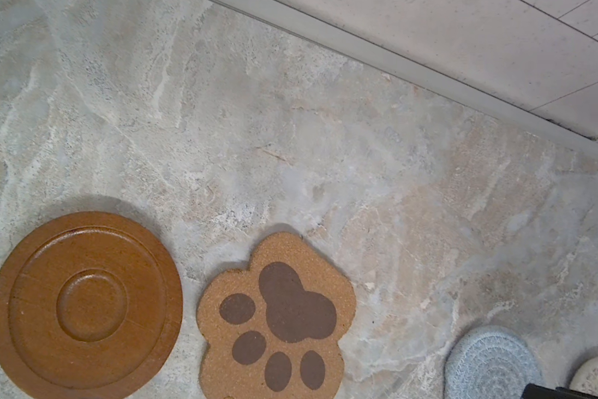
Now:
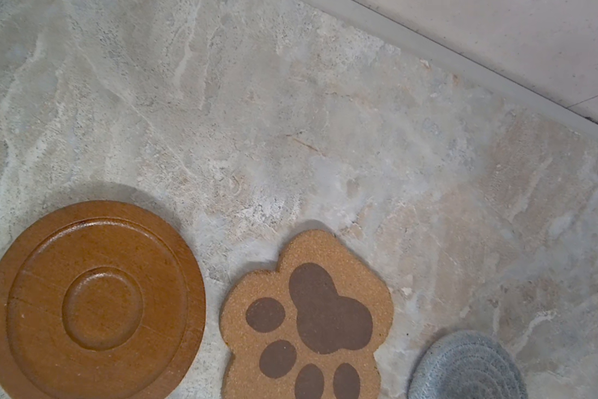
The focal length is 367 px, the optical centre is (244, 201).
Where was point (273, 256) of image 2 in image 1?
[244, 257]
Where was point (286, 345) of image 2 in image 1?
[256, 335]
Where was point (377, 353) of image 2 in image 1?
[341, 341]
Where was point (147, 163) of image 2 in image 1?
[129, 177]
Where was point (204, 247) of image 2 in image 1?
[182, 250]
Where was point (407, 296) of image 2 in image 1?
[370, 289]
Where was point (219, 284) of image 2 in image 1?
[195, 282]
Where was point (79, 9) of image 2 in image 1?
[67, 43]
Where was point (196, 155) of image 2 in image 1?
[174, 169]
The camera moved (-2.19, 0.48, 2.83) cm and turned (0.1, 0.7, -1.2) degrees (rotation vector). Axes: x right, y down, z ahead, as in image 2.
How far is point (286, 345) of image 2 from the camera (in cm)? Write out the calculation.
Same point in image 1: (256, 335)
Lens distortion: small, but non-square pixels can throw off triangulation
Depth ≈ 22.6 cm
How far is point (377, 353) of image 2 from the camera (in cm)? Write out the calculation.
Same point in image 1: (341, 341)
Lens distortion: small, but non-square pixels can throw off triangulation
Depth ≈ 25.0 cm
